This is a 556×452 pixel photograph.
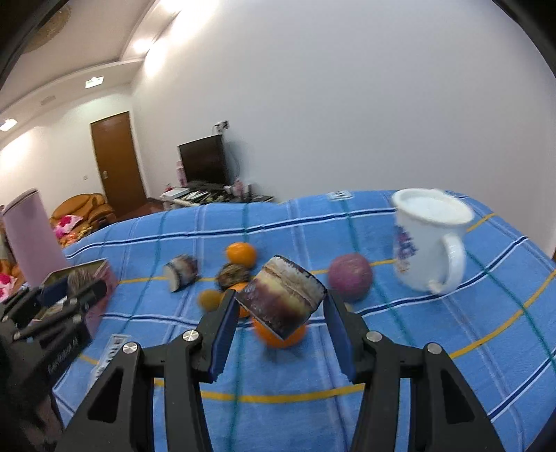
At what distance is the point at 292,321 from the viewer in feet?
0.309

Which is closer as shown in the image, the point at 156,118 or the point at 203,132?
the point at 203,132

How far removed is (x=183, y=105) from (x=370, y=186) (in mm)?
2118

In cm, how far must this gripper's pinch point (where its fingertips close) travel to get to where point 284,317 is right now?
3.6

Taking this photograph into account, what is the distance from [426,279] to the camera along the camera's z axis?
0.645ft

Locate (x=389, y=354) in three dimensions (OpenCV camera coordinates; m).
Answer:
(0.039, 0.041, 0.061)

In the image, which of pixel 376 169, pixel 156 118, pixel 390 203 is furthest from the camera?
pixel 156 118

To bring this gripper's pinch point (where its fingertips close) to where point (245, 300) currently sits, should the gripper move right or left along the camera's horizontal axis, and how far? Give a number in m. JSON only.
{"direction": "left", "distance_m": 0.017}

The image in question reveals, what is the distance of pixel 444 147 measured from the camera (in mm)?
745

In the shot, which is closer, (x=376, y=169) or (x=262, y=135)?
(x=376, y=169)

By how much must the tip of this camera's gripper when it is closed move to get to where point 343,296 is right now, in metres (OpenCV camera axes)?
(0.063, 0.021, 0.076)

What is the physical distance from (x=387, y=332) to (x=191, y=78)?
97.35 inches

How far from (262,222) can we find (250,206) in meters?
0.042

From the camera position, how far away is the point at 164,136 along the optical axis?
2394mm

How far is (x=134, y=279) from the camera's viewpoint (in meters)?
0.286

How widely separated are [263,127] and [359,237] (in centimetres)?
138.4

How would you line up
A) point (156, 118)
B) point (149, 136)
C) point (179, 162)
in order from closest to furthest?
1. point (179, 162)
2. point (156, 118)
3. point (149, 136)

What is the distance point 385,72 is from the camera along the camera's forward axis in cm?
73.7

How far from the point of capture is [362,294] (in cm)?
20.3

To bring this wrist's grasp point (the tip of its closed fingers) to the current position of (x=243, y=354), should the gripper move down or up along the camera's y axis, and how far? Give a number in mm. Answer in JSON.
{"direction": "down", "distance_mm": 69}

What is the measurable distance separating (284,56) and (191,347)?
1.553 metres

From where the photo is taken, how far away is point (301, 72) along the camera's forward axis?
101.6 cm

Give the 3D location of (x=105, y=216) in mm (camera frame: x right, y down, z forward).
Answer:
(-2595, -344, 2374)

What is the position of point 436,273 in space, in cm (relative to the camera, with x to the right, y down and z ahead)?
(17.2, 3.7, 18.7)

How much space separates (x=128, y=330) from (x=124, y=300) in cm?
7.3

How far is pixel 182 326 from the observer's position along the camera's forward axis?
0.202 m

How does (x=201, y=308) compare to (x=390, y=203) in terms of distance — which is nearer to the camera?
(x=201, y=308)
